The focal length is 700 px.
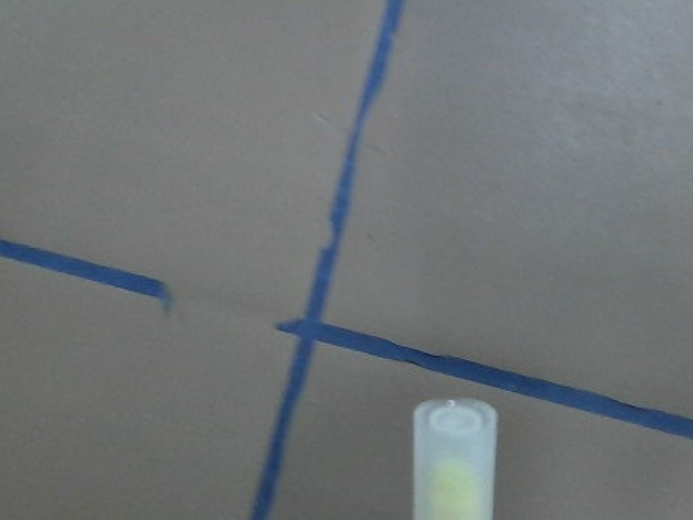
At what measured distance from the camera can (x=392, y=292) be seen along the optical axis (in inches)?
15.53

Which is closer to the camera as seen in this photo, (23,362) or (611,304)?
(611,304)

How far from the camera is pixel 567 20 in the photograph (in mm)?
404

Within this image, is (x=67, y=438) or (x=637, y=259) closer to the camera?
(x=637, y=259)

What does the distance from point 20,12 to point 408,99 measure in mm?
270

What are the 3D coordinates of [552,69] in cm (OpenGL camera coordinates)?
(11.9, 11.0, -40.1)

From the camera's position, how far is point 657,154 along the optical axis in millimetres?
380

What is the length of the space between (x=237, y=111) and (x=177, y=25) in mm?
74

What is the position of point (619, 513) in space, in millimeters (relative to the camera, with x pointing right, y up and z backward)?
(139, -129, -350)

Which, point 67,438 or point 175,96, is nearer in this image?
point 67,438

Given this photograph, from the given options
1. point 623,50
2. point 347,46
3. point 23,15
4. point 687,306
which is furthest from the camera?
point 23,15

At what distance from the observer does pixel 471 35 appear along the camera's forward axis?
41.4 centimetres

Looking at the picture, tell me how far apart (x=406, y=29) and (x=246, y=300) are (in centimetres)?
18.8

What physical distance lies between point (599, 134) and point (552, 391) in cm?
14.6

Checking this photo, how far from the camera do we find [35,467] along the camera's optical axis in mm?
416

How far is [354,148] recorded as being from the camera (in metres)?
0.415

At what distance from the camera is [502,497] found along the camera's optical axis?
362mm

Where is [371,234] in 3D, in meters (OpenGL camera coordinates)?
(0.014, 0.014, -0.403)

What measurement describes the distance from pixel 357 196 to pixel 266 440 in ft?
0.481

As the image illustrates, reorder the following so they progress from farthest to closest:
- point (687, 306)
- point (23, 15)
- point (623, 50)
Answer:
point (23, 15), point (623, 50), point (687, 306)

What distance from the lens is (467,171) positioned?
15.72 inches

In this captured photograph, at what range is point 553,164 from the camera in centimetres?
39.0

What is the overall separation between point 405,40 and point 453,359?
0.631ft
